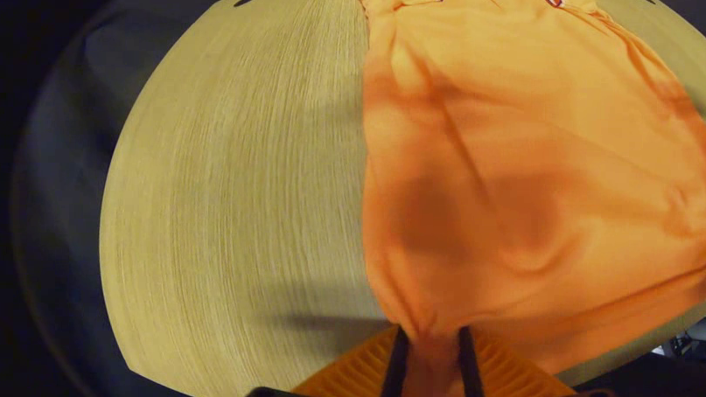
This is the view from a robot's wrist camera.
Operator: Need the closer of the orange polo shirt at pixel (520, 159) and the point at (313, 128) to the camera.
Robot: the orange polo shirt at pixel (520, 159)
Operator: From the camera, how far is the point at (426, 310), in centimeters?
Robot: 12.9 cm
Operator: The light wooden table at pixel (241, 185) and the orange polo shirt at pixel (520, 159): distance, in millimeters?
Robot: 181 mm
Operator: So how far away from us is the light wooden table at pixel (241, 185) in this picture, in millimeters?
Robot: 184 mm
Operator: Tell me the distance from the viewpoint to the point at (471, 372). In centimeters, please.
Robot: 8.3 cm
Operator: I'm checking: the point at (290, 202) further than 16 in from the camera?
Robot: no
